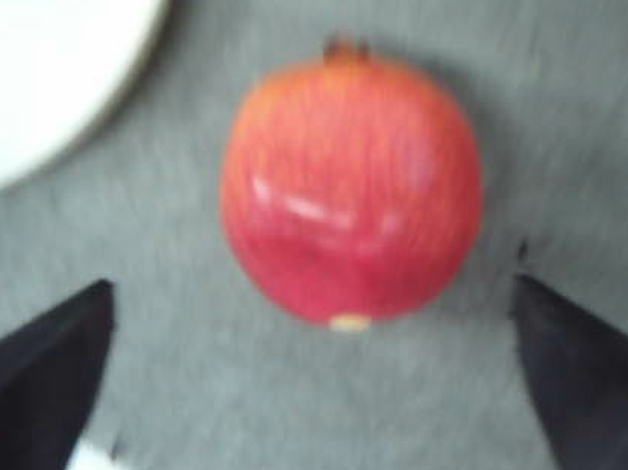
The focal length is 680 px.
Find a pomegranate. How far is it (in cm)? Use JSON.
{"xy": [351, 176], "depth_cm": 16.8}
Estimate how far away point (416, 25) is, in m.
0.246
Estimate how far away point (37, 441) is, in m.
0.096
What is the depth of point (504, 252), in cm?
21.8
